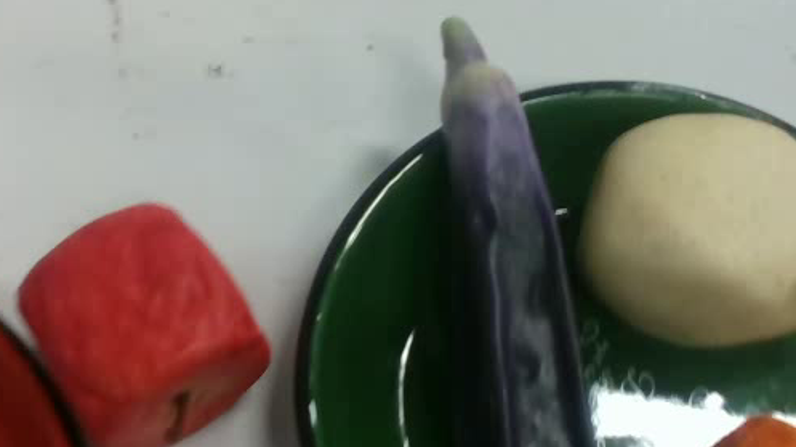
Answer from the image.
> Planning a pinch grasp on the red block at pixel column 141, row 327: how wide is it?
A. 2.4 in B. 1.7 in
A. 2.4 in
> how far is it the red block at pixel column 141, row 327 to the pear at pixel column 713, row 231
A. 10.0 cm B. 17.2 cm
B. 17.2 cm
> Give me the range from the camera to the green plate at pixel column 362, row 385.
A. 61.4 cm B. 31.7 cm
B. 31.7 cm
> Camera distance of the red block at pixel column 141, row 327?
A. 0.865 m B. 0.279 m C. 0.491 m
B. 0.279 m
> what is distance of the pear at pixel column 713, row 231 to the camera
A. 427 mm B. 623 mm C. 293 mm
C. 293 mm
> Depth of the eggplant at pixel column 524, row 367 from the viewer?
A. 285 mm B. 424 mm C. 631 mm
A. 285 mm
